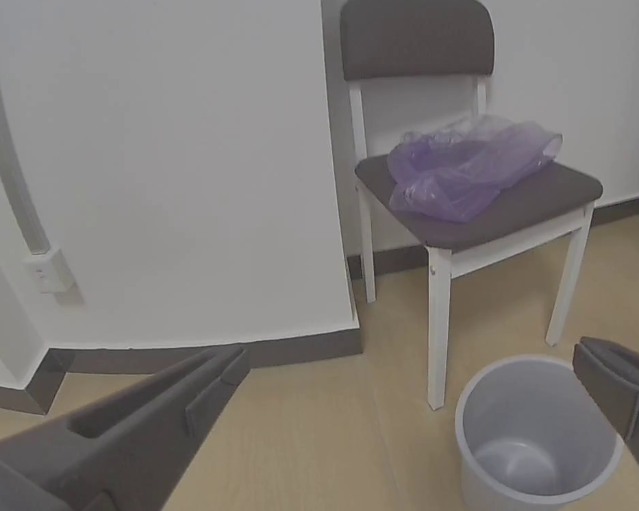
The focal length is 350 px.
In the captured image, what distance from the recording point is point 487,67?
2.282 ft

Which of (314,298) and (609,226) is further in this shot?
(609,226)

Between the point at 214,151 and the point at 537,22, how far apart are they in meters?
0.864

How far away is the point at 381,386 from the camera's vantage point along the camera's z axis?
0.776 meters

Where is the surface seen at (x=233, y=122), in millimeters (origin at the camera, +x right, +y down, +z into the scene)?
(-150, -214, 568)

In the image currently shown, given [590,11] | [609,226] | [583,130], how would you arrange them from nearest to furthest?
[590,11]
[583,130]
[609,226]

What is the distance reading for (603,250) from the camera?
0.956 meters

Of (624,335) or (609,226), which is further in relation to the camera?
(609,226)

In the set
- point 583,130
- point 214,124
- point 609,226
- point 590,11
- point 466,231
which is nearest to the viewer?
point 466,231

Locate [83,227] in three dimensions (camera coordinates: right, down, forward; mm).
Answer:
(-478, -35, 673)

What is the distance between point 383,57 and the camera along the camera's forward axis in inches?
25.32

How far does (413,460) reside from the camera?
2.052 feet

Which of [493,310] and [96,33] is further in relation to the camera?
[493,310]

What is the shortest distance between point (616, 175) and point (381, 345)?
101.7 centimetres

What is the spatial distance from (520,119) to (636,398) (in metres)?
1.010

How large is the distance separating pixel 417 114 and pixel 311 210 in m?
0.413

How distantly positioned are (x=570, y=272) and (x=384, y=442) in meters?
0.512

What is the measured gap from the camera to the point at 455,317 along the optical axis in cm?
89.5

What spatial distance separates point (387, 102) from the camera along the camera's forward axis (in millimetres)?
811

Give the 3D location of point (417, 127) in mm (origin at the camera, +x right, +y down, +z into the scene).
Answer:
(247, -328, 847)

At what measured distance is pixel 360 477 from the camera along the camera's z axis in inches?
24.46

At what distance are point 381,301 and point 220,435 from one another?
0.527m

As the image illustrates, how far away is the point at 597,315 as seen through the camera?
766 millimetres
